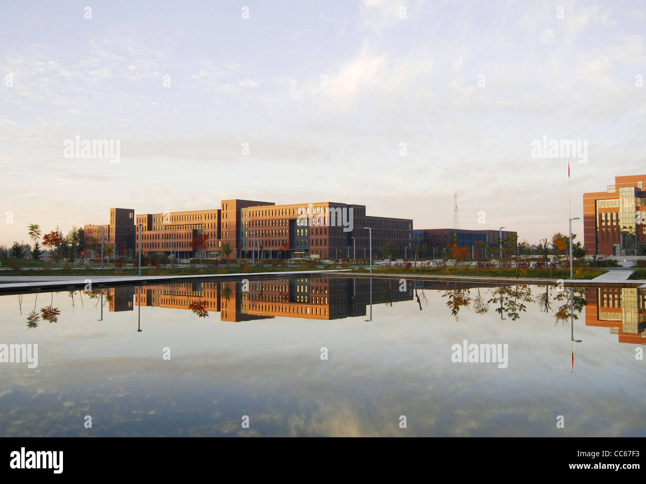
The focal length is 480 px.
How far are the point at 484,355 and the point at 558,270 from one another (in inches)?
1659

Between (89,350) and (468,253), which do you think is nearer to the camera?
(89,350)

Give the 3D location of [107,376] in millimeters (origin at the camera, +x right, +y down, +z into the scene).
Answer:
(-4712, 2950, 10487)

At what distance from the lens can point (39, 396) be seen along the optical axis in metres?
9.08

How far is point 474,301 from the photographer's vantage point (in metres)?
26.1

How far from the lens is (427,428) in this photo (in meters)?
7.23

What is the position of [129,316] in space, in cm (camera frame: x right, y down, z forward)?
(-825, 320, 2044)

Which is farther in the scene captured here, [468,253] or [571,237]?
[468,253]

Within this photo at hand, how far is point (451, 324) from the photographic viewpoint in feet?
58.8

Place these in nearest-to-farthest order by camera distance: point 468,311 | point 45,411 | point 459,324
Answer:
point 45,411 < point 459,324 < point 468,311

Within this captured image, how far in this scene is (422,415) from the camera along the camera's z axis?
7.82 metres

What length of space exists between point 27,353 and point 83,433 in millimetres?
7225

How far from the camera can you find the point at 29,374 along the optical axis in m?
10.8

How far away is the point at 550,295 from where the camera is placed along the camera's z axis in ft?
95.4

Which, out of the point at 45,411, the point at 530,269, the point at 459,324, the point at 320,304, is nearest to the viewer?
the point at 45,411

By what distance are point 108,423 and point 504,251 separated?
48.0 metres

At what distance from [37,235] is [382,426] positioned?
8612cm

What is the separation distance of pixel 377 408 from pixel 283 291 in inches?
1025

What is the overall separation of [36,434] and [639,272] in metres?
53.9

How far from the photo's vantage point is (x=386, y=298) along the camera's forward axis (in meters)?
29.3

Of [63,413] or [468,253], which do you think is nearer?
[63,413]
